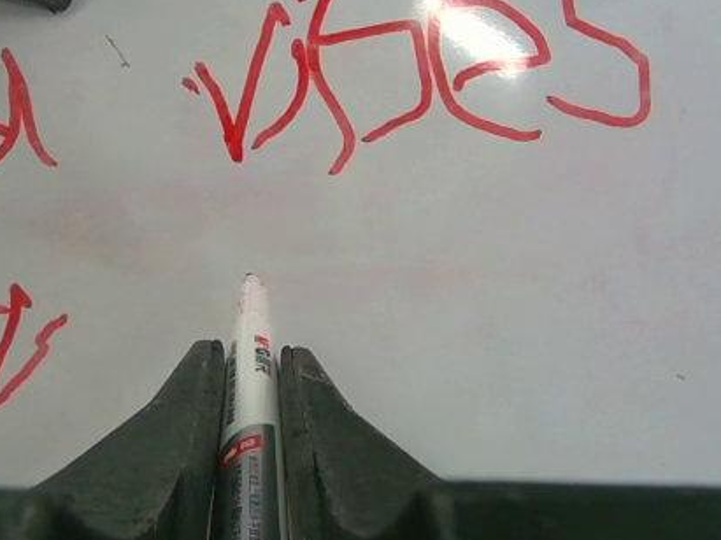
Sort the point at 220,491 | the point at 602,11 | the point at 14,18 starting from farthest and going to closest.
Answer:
the point at 602,11
the point at 14,18
the point at 220,491

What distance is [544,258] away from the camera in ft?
0.760

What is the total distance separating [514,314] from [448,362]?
24 mm

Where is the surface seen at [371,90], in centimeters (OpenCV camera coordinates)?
(0.2, -5.1, 21.9)

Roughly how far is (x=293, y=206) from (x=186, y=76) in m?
0.048

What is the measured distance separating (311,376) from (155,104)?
4.78 inches

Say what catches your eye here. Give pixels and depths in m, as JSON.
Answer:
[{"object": "whiteboard", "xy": [669, 307], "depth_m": 0.238}, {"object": "white marker", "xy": [249, 377], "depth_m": 0.127}]

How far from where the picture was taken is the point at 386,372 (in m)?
0.231

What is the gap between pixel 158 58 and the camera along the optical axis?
0.210 meters

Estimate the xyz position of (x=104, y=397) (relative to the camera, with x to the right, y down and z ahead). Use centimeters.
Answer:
(-7.7, 3.8, 22.2)

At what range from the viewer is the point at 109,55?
0.208 metres

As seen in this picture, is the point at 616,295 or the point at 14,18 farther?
the point at 616,295

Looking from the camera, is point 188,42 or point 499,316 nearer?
point 188,42

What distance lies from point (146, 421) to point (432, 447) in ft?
0.494

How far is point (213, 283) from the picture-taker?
22.1 centimetres

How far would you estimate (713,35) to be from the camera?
22.8 cm

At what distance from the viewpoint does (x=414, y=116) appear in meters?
0.221

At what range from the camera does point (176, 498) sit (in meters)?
0.072
